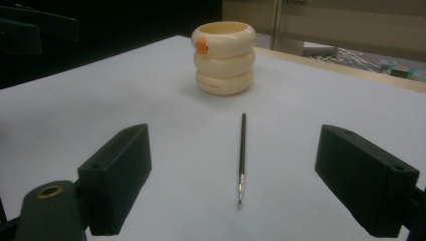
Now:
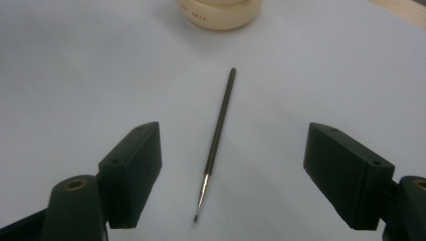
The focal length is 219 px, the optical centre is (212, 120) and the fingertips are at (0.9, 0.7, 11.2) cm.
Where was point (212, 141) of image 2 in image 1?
[240, 155]
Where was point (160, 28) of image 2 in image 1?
[185, 98]
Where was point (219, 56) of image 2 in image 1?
[230, 109]
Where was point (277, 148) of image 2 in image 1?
[291, 157]
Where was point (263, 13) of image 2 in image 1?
[256, 83]
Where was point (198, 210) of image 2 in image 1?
[240, 196]
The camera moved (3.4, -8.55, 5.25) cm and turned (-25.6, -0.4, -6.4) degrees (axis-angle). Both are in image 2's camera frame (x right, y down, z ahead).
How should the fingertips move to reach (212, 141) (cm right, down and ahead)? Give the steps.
Match in image 1: (240, 155)
Lens distortion: small
Corrected for the turn = (240, 155) rotated by (25.6, 0.4, 6.4) degrees = (244, 58)
Disparity in y = 58 - 141 = -83 px
Pixels from centre = 58 - 120 = -62 px
Depth = (focal length * move down - pixels from centre * move ahead) / disparity = (219 * (-8.55) - (-62) * 5.25) / (-83) = (-1872.45 - (-325.5)) / (-83) = -1546.95 / (-83) = 18.6 cm
Right of the camera = (x - centre x) * depth / focal length = (212 - 212) * 18.6 / 219 = 0.0 cm
Down from the camera = (y - centre y) * depth / focal length = (141 - 120) * 18.6 / 219 = 1.8 cm
Offset = (right, down, depth) - fingertips = (0.0, 1.8, 18.6) - (0.9, 0.7, 11.2) = (-0.9, 1.1, 7.4) cm
If I closed now, would that point be between the fingertips? no
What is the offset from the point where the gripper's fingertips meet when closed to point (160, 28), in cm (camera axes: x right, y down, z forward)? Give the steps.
Match in image 1: (185, 98)
Lens distortion: small
Corrected for the turn = (185, 98) rotated by (25.6, 0.4, 6.4) degrees = (191, -17)
Disparity in y = -17 - 28 = -45 px
Pixels from centre = -17 - 120 = -137 px
Depth = (focal length * move down - pixels from centre * move ahead) / disparity = (219 * (-8.55) - (-137) * 5.25) / (-45) = (-1872.45 - (-719.25)) / (-45) = -1153.2 / (-45) = 25.6 cm
Right of the camera = (x - centre x) * depth / focal length = (160 - 212) * 25.6 / 219 = -6.1 cm
Down from the camera = (y - centre y) * depth / focal length = (28 - 120) * 25.6 / 219 = -10.8 cm
Offset = (right, down, depth) - fingertips = (-6.1, -10.8, 25.6) - (0.9, 0.7, 11.2) = (-7.0, -11.5, 14.4) cm
If I closed now, would that point be between the fingertips? no
